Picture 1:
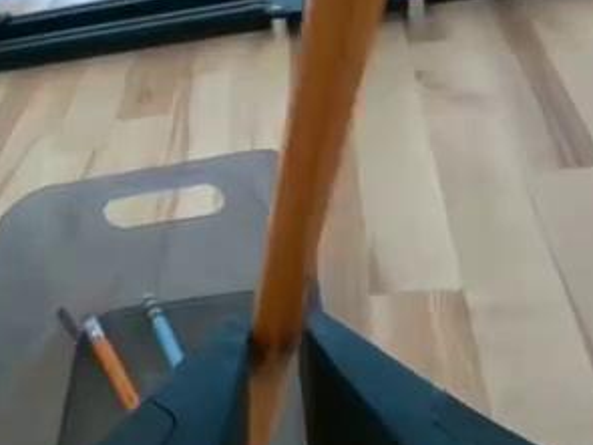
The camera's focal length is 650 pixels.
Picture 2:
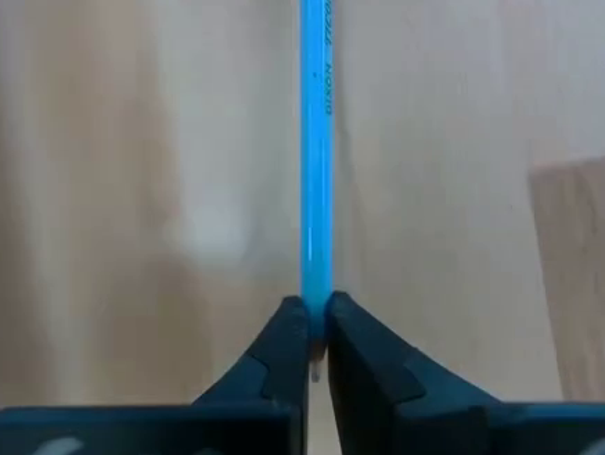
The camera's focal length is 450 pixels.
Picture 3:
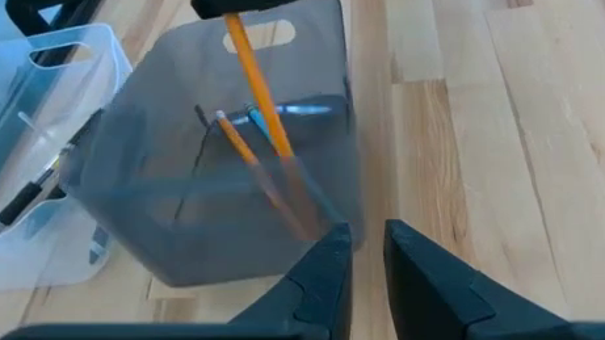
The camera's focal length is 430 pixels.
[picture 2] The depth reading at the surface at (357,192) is 12 centimeters.
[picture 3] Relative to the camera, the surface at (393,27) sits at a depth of 40 centimeters.
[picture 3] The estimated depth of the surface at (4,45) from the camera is 37 centimeters.
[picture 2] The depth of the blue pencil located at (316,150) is 11 centimeters.
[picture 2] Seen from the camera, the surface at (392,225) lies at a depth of 12 centimeters.
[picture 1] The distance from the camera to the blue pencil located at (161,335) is 32 centimeters.
